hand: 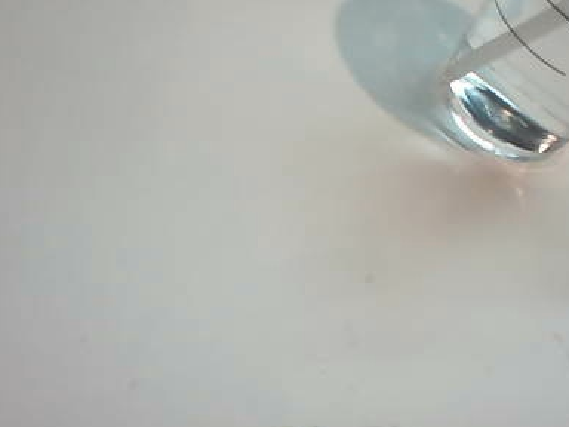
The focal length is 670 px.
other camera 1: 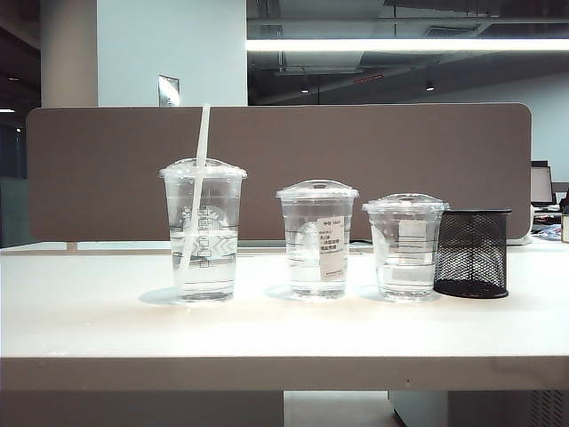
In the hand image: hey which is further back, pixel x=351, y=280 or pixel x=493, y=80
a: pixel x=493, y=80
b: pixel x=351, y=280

a

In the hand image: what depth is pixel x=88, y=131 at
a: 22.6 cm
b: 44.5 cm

a

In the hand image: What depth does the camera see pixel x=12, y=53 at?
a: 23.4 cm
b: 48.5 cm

a

